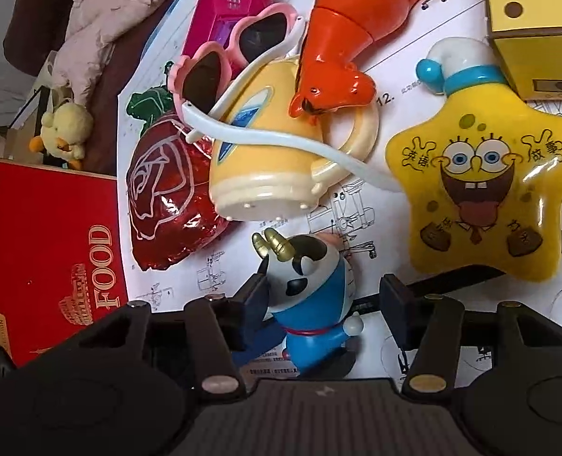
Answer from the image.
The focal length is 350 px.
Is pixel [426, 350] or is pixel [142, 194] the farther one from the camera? Pixel [142, 194]
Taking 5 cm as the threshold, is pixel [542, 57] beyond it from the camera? Yes
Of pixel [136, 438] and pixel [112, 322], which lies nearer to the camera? Pixel [136, 438]
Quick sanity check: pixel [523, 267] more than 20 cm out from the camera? No
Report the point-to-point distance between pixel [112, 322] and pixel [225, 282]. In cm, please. Around 21.1 cm
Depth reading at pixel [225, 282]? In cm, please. Around 28.7 cm
